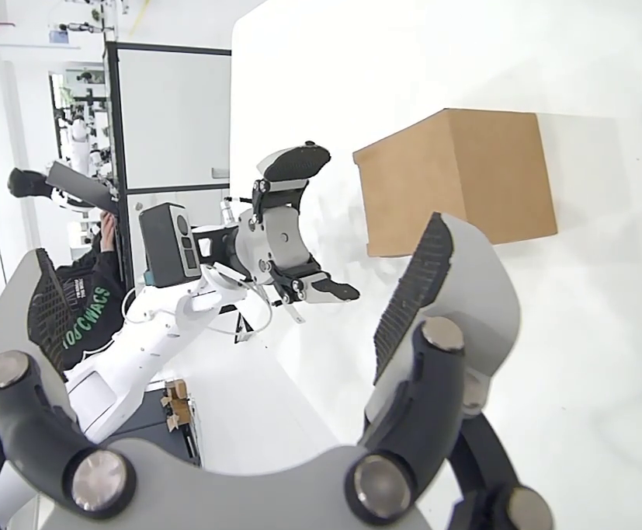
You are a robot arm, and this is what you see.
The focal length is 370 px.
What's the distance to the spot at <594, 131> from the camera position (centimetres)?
23.5

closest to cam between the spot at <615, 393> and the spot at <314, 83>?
spot at <615, 393>

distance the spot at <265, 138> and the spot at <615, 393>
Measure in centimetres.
53.1

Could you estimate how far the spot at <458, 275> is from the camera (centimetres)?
9.3

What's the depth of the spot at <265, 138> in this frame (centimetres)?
60.3

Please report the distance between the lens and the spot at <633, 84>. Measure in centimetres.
21.3

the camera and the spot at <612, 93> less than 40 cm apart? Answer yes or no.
yes

